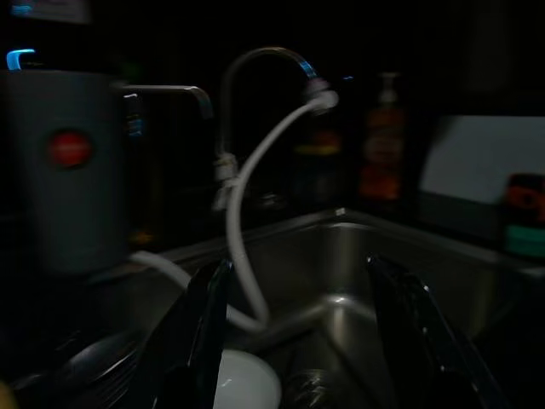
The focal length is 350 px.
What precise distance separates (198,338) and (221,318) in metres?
0.018

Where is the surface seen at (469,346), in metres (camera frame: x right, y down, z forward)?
(0.039, 0.029, 0.070)

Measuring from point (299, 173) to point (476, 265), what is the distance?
1.268 feet

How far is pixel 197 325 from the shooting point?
7.5 centimetres

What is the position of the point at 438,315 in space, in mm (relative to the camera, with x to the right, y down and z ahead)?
(35, 24, 76)

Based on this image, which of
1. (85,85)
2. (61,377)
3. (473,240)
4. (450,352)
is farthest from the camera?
(473,240)

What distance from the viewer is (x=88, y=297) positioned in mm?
397

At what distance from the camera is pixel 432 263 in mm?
616

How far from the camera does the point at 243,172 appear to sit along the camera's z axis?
51.3 centimetres

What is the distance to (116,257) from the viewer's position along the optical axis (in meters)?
0.466

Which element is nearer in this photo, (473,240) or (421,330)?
(421,330)

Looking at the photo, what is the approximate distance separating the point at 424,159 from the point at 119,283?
742 millimetres

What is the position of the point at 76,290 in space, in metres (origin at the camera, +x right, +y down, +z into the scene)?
(-0.244, 0.102, 0.412)

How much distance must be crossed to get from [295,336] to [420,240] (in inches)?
11.70

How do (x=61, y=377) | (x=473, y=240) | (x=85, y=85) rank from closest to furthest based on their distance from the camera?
1. (x=61, y=377)
2. (x=85, y=85)
3. (x=473, y=240)

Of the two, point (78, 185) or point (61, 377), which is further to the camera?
point (78, 185)

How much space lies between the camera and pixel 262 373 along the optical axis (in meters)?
0.520

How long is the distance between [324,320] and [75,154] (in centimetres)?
53.9

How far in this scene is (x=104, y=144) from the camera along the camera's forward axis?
418mm

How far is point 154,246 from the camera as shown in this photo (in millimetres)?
542

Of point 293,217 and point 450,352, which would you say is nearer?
point 450,352

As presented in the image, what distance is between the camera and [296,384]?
22.05 inches

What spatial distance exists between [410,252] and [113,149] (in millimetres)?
530
